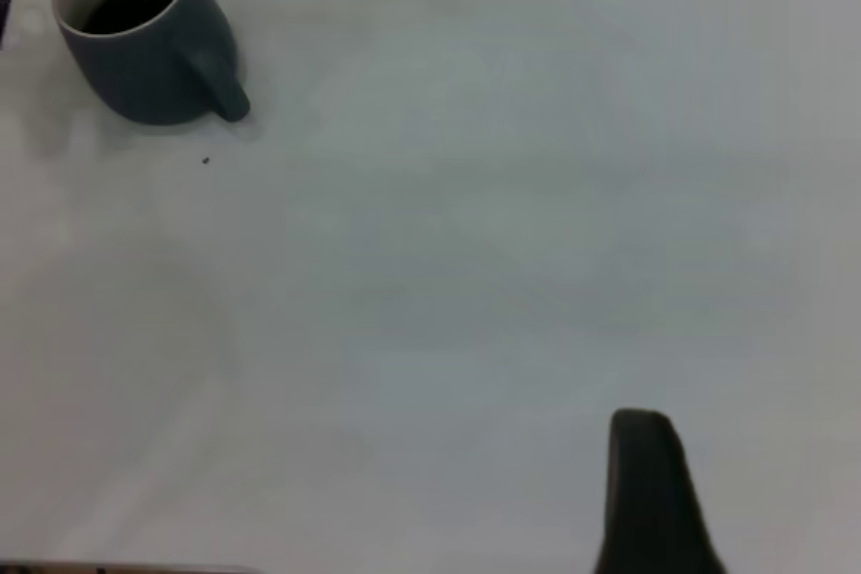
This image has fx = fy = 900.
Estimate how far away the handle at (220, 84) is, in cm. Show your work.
Real size ≈ 5.2 cm
Edges: (201, 49), (239, 120)
Apparent size = √((239 − 201)² + (120 − 49)²) = 81 px
Depth = focal length × real size ÷ apparent size = 900 × 5.2 ÷ 81 = 57.8 cm
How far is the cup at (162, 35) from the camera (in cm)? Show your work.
Real size ≈ 9.1 cm
Edges: (88, 78), (215, 5)
Apparent size = √((215 − 88)² + (78 − 5)²) = 146 px
Depth = focal length × real size ÷ apparent size = 900 × 9.1 ÷ 146 = 56.1 cm
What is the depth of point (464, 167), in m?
0.571
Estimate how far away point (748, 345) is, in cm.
50.1
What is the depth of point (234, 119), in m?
0.590
